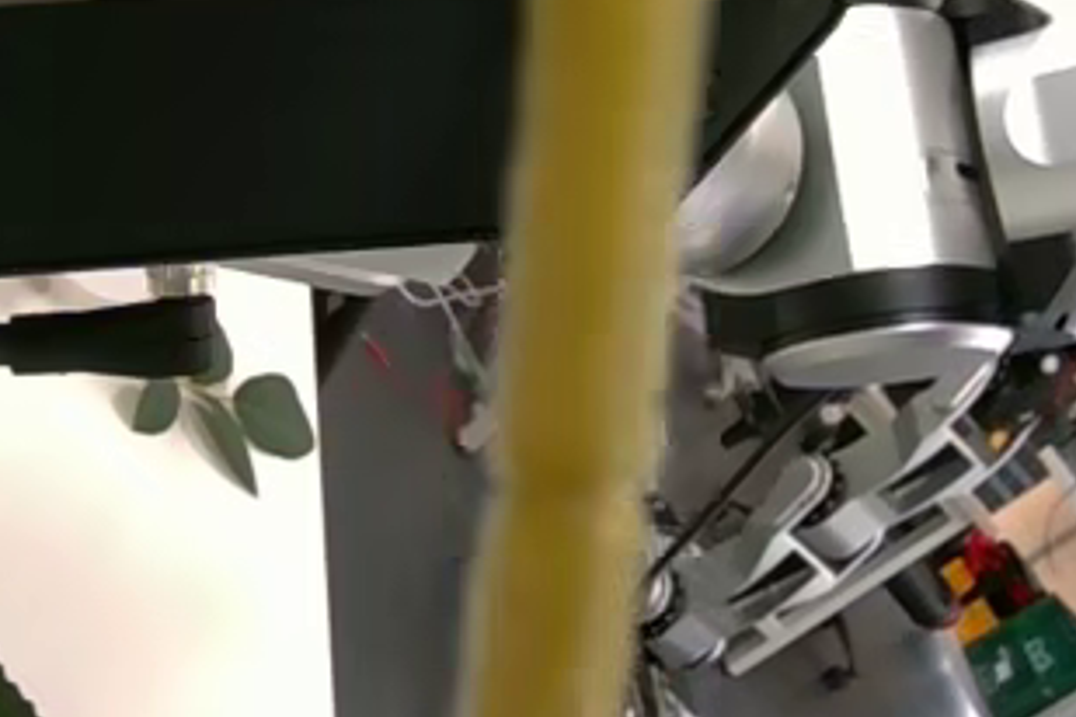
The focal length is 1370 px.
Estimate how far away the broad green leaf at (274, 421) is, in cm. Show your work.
Real size ≈ 4.7 cm
Edges: (255, 377), (290, 457)
Size in the image = √((290 - 255)² + (457 - 377)²) = 87 px
Depth = focal length × real size / size in the image = 1370 × 4.7 / 87 = 74.0 cm
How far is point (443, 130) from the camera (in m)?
0.10
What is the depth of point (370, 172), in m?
0.10
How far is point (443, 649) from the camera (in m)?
2.36
